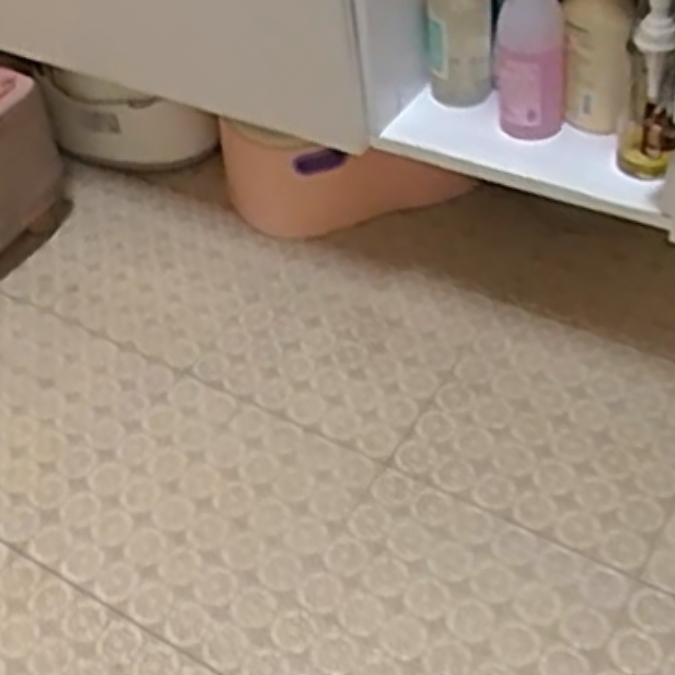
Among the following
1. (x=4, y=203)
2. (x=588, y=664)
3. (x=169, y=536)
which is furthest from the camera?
(x=4, y=203)

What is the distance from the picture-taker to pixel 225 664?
1148 mm

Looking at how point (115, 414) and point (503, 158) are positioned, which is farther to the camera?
point (115, 414)

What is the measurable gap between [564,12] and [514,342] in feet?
1.49

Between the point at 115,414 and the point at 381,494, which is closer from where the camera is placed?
the point at 381,494

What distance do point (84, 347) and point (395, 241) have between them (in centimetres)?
48.3

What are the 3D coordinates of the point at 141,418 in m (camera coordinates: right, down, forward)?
(-0.251, 0.102, 1.400)

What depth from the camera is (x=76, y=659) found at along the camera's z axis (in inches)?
45.69

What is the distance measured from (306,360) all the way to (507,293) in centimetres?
29.1

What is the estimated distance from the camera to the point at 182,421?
1383 mm

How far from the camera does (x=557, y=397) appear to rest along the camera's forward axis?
4.417 feet

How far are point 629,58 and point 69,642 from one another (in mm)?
839

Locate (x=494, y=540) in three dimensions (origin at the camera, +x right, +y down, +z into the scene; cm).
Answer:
(17.0, 22.0, 121.7)

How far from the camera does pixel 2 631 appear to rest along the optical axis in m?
1.20

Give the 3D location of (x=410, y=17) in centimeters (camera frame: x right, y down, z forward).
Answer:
(8.4, -36.7, 122.3)

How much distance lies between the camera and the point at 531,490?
125.8 cm

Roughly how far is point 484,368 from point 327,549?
32.2 cm

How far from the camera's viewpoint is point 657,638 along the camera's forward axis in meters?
1.12

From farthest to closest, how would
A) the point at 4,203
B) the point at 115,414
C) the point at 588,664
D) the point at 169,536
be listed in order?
the point at 4,203 > the point at 115,414 > the point at 169,536 > the point at 588,664

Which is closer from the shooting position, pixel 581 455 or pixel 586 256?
pixel 581 455

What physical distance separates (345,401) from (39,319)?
0.50 metres

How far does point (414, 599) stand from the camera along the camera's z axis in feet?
3.84

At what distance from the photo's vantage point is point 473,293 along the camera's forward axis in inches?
58.98
